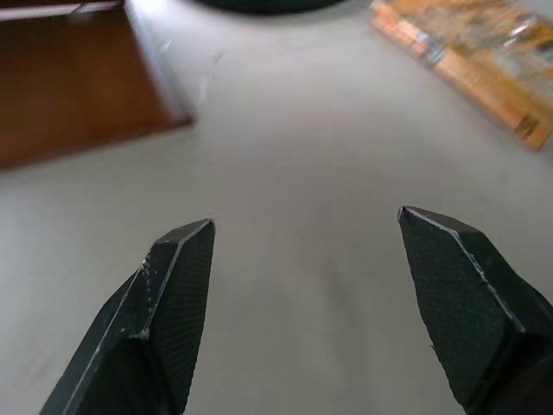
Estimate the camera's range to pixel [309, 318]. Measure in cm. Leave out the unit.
13.6
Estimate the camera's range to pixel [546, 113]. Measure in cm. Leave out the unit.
24.8
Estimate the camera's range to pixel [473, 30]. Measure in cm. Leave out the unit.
30.6
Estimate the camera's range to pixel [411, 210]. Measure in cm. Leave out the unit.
9.8
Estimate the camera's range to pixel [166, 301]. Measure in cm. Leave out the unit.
6.5
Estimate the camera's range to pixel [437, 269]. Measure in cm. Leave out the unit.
8.0
